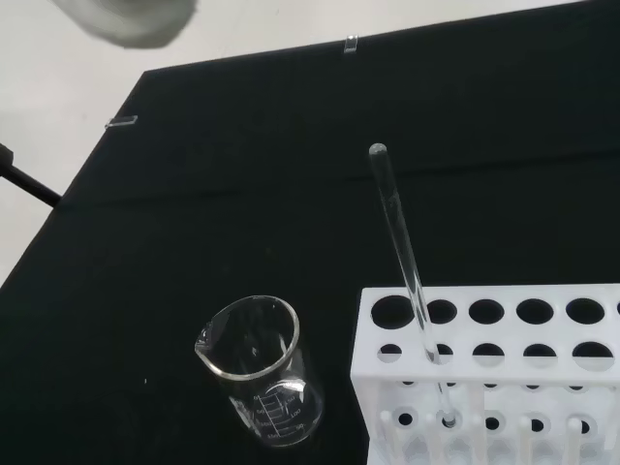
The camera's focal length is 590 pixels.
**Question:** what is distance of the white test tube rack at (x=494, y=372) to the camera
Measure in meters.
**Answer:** 0.342 meters

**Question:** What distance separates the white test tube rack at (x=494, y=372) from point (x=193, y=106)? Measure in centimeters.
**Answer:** 62.2 centimeters

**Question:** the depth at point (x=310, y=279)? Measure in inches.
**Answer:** 21.5 inches

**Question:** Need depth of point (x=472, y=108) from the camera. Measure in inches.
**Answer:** 26.9 inches

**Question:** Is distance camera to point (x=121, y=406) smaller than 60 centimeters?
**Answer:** yep

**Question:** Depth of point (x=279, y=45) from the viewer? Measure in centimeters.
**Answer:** 239.8 centimeters

